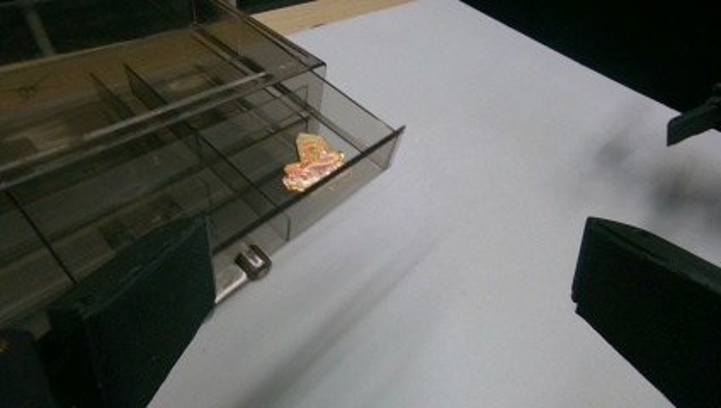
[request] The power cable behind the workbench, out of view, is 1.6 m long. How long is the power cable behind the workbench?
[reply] The power cable is 1.6 m long.
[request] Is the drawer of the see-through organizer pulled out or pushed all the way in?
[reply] The drawer is pulled out.
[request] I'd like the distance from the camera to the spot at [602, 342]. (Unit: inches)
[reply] The camera is 9.7 in from the spot at [602, 342].
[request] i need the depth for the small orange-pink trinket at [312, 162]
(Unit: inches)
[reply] About 7.6 in from the camera.
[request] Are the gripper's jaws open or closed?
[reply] They are open.
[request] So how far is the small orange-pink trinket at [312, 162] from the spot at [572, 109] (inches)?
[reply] The distance is about 15.0 in.
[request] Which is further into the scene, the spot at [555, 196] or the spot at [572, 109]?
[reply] The spot at [572, 109], by depth.
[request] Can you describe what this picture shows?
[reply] A dark gripper with two jaws is over a pale tabletop beside a smoky see-through organizer whose extended drawer holds a small shiny orange-pink item.
